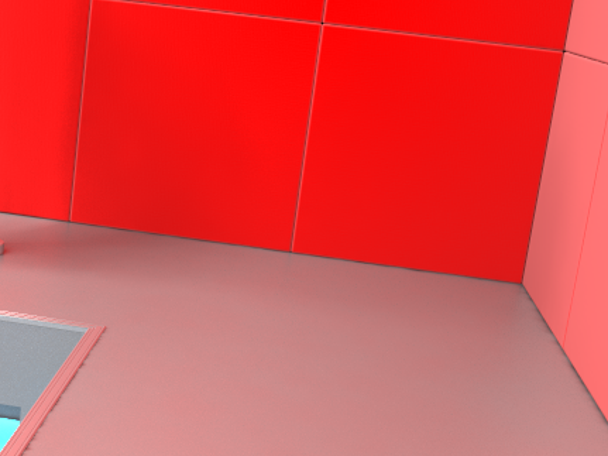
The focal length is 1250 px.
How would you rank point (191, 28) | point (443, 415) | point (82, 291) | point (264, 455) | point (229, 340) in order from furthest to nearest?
point (191, 28), point (82, 291), point (229, 340), point (443, 415), point (264, 455)

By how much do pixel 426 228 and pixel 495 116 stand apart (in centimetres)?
28

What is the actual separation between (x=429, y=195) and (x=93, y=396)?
1.22 m

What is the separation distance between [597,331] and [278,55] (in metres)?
0.98

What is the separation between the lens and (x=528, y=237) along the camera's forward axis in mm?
2754

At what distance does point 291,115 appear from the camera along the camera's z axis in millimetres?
2716

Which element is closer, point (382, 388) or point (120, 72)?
point (382, 388)

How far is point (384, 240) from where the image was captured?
2.76 meters

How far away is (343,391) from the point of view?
1876 millimetres

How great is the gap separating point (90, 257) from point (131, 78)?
45 cm

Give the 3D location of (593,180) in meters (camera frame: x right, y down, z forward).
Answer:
(0.49, -0.08, 2.24)

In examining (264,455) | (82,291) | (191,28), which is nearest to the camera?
(264,455)

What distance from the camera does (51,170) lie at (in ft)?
9.02

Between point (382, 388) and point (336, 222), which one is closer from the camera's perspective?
point (382, 388)

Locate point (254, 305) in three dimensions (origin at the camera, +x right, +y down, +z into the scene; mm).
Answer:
(-91, 142, 2289)

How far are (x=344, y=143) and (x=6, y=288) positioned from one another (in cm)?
88

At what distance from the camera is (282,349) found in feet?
6.71

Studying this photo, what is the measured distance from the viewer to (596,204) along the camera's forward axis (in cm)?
219

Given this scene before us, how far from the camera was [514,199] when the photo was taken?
274cm

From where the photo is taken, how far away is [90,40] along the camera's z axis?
8.84ft

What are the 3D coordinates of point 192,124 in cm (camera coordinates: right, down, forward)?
(-24, -22, 272)

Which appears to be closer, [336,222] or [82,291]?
[82,291]

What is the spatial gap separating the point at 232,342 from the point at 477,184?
889 millimetres
